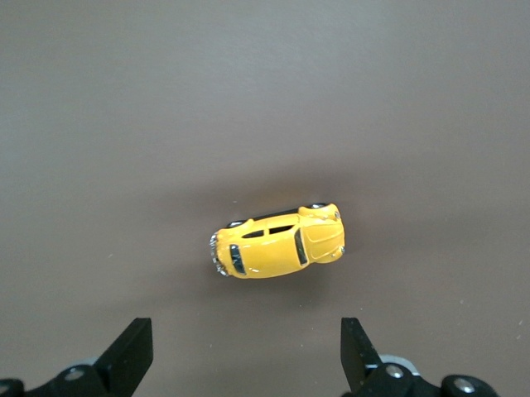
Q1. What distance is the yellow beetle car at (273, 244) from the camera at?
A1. ~0.238 m

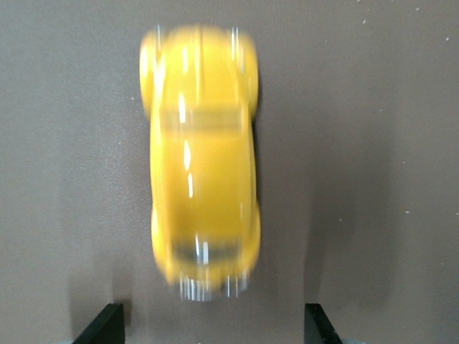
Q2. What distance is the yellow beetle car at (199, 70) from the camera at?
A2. ~0.109 m

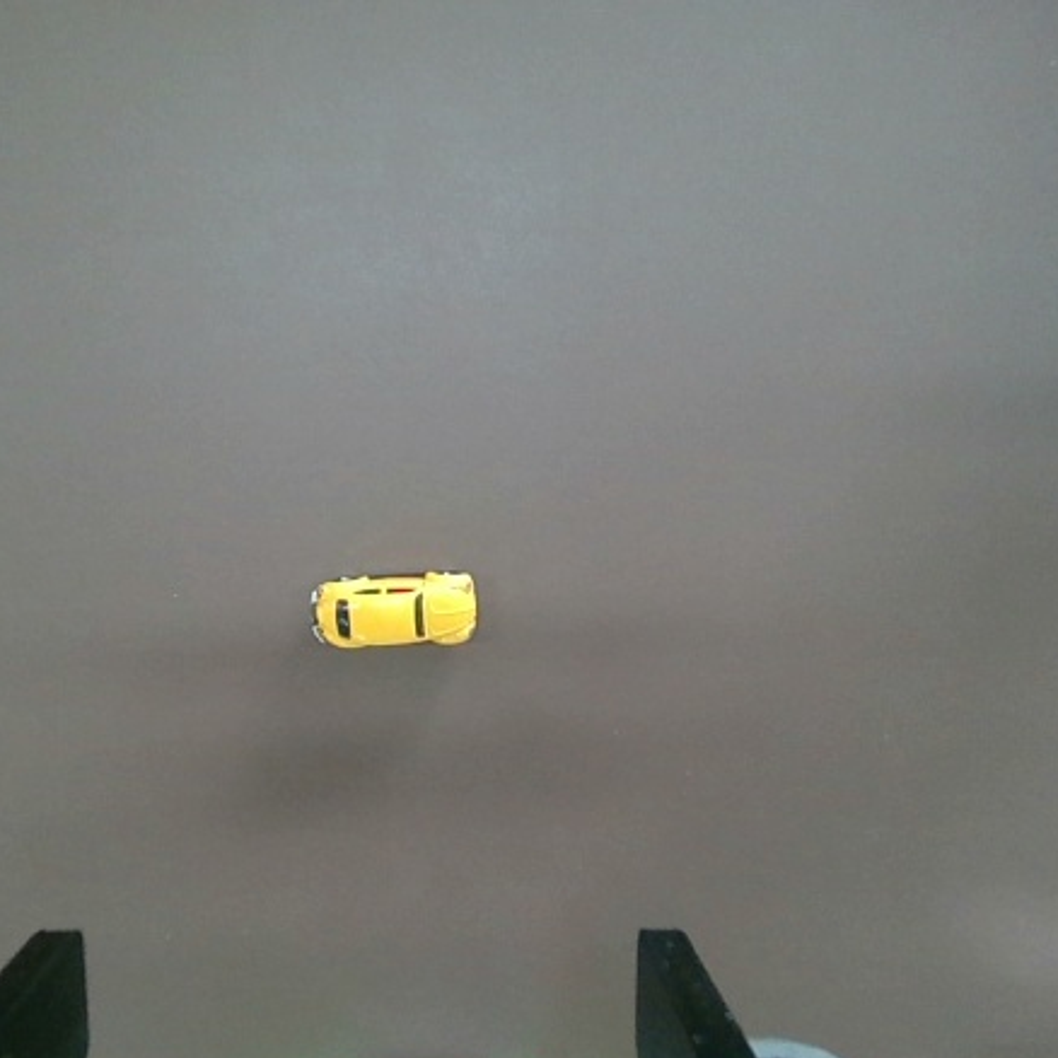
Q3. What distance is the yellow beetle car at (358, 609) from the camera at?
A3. ~0.605 m

